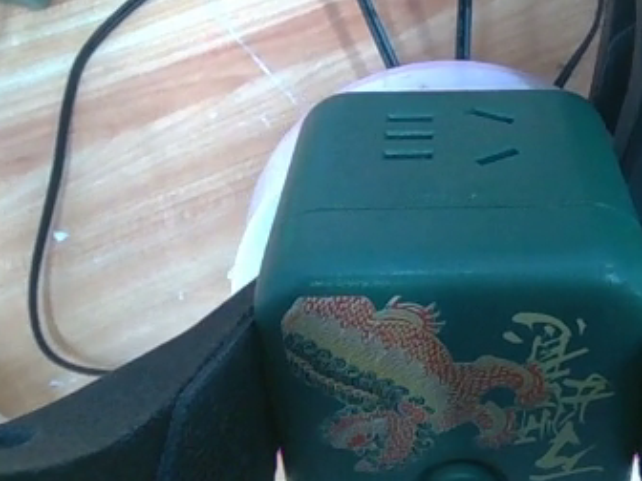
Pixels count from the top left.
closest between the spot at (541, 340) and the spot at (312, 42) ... the spot at (541, 340)
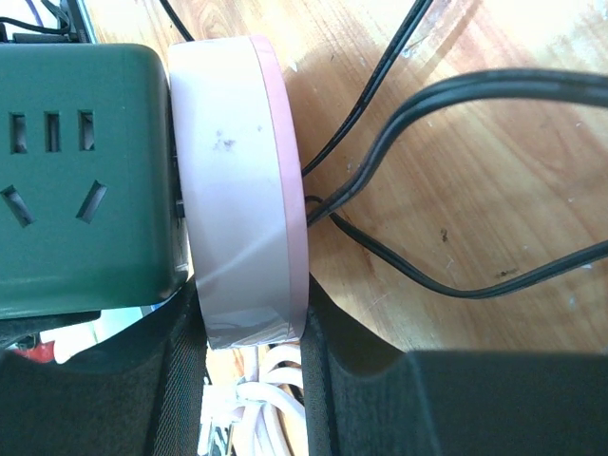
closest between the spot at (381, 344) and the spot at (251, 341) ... the spot at (381, 344)
